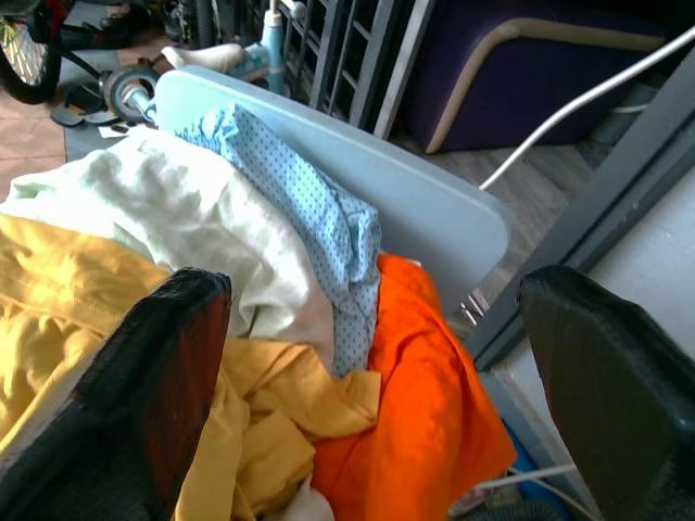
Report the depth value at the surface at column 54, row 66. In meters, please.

1.238 m

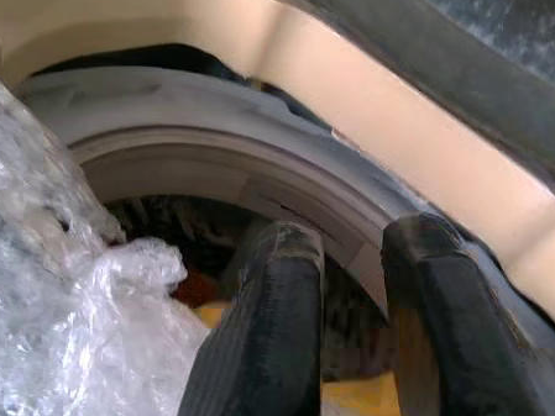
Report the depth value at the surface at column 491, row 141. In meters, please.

0.353 m

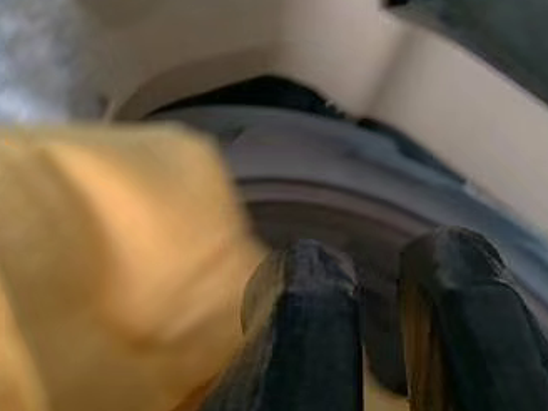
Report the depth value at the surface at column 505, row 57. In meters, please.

0.380 m

